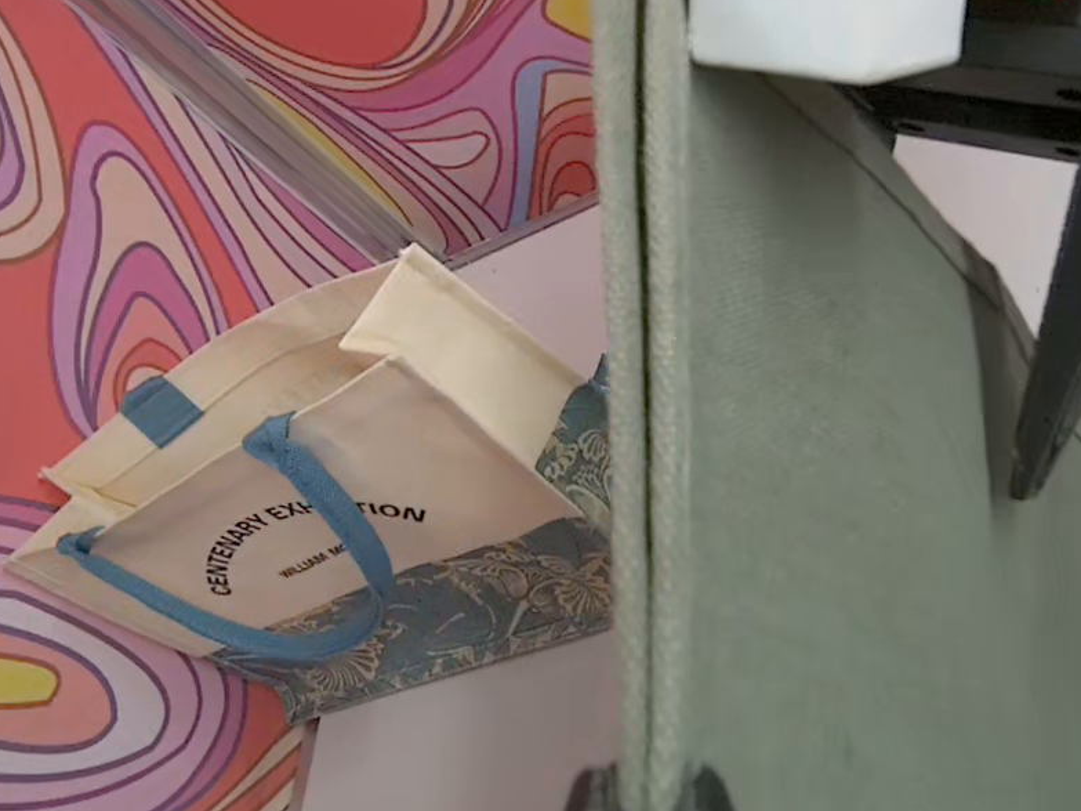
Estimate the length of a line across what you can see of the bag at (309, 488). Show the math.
Actual size ≈ 27.8 cm
Edge pixels: (258, 315), (371, 695)
Apparent size = √((371 - 258)² + (695 - 315)²) = 396 px
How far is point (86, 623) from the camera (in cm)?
62.2
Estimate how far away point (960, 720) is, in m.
0.143
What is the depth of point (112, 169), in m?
0.740
